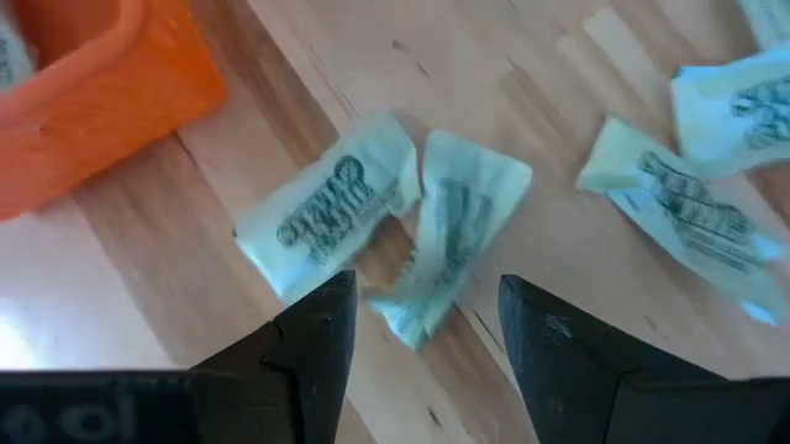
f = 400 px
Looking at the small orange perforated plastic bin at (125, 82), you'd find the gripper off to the right in this shot.
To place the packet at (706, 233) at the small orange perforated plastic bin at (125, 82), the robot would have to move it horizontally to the left in the image.
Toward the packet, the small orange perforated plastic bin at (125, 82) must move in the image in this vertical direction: down.
